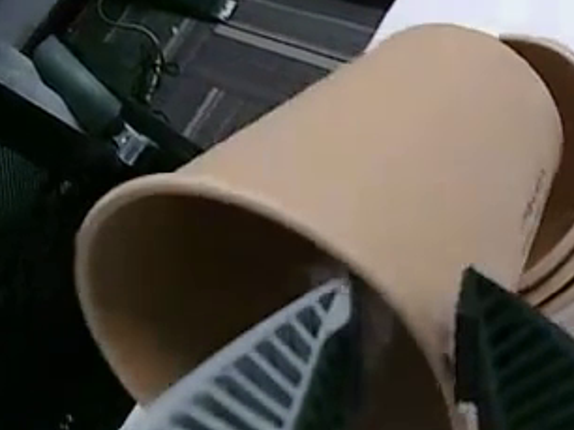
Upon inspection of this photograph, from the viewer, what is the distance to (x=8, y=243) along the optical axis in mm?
747

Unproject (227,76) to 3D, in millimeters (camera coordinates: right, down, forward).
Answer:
(-123, -290, 1786)

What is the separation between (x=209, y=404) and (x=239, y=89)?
166.6cm

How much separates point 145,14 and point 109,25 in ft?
0.382

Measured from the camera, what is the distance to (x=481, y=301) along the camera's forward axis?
0.123 meters

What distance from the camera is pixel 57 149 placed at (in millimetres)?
739

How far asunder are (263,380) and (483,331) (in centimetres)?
3.1

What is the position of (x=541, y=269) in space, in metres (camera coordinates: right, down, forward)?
(0.058, 0.013, 0.190)

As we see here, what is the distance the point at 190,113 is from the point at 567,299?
1.642m

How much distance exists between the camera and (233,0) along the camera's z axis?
1.885 meters

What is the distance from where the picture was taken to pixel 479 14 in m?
0.463

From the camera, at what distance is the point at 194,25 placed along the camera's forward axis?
1.934m

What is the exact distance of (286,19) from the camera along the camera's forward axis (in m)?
1.761

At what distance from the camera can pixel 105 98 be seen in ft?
2.874

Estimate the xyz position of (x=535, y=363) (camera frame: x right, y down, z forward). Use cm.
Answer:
(3.2, 1.9, 10.8)

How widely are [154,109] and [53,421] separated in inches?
43.15

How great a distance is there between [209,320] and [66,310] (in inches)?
26.57

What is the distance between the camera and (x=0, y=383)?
809 millimetres
